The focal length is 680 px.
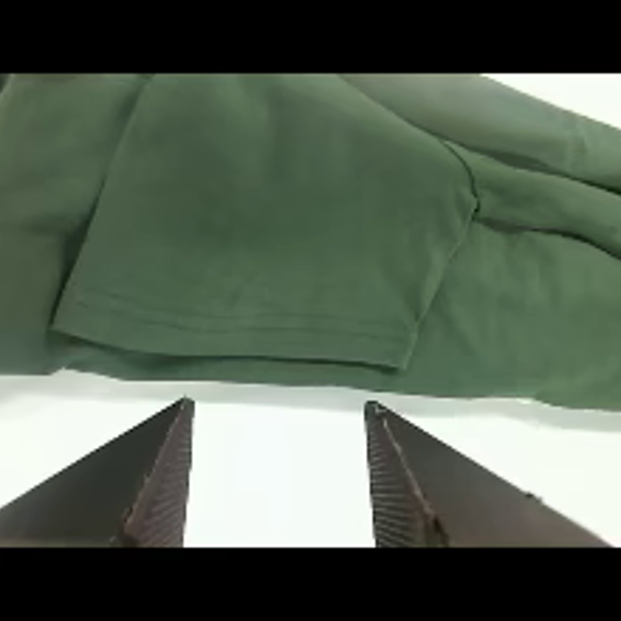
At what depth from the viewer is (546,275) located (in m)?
0.33

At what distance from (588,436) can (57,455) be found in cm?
31.9

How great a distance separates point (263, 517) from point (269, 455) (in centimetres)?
3.0

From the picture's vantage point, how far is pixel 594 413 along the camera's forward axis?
0.43m

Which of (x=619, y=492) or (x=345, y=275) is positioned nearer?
(x=345, y=275)

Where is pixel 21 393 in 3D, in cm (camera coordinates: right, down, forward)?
(-11.8, 3.4, 27.2)

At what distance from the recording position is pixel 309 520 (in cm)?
33.9

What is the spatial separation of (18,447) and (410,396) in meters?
0.20

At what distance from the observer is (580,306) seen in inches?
13.29

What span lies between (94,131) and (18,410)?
11.6cm

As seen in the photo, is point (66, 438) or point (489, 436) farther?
point (489, 436)

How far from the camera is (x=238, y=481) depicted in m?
0.32

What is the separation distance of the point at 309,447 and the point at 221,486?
0.05 metres

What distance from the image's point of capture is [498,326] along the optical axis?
326 millimetres

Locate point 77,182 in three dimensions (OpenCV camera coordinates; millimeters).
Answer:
(-88, -49, 255)

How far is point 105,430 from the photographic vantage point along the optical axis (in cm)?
28.8

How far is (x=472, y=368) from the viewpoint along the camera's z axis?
1.067 feet

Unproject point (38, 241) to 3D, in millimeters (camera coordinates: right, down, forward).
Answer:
(-101, -26, 250)

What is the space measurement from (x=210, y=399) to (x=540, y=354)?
6.39 inches

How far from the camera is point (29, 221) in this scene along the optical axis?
0.25 m
